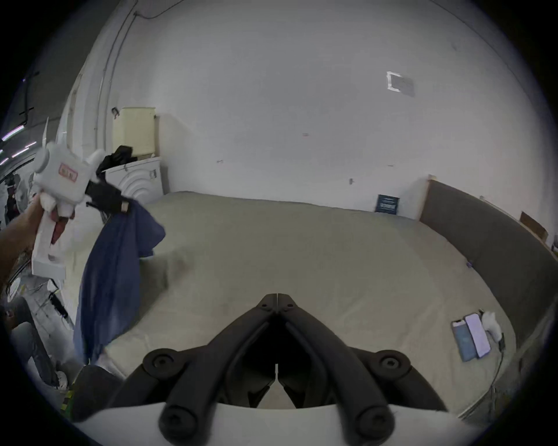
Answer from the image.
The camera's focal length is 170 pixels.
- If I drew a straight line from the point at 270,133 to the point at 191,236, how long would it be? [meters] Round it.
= 0.84
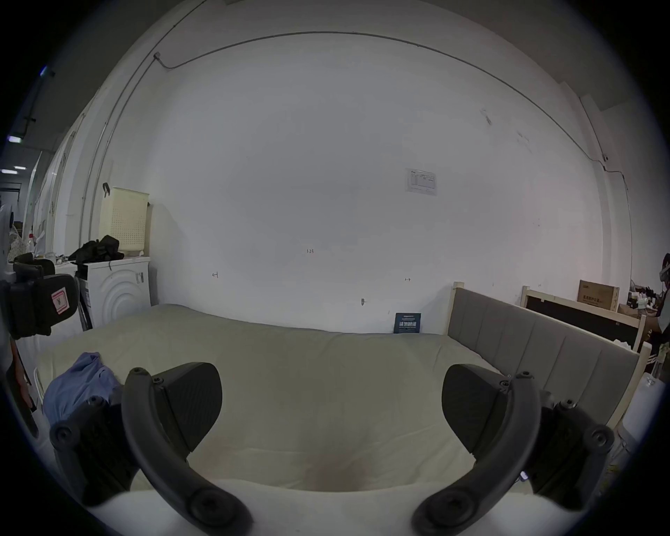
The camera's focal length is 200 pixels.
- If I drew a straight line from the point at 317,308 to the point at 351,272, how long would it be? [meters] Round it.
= 0.30
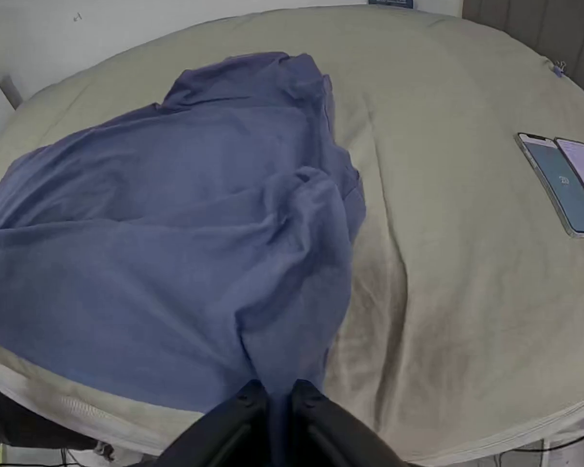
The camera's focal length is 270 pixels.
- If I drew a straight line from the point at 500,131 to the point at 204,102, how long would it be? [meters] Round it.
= 0.34
